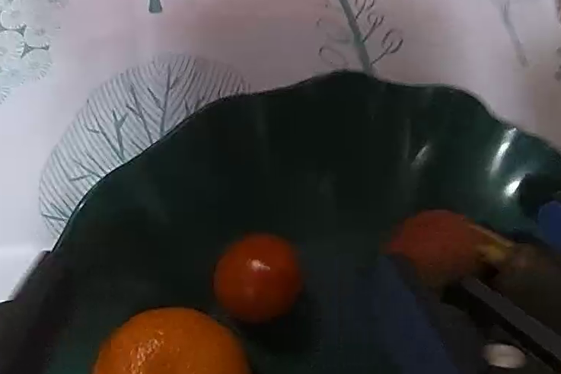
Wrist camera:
Prompt: Quick check: is the red tomato at (256, 279) more than 2in wide? Return a boolean.
Response: False

Prompt: What displacement of the glossy dark-green scalloped plastic plate at (328, 161), in camera-frame left/right, up/down and forward/back, would make it coincide with the red tomato at (256, 279)?
Response: Left by 1.1in, down by 1.3in, back by 1.2in

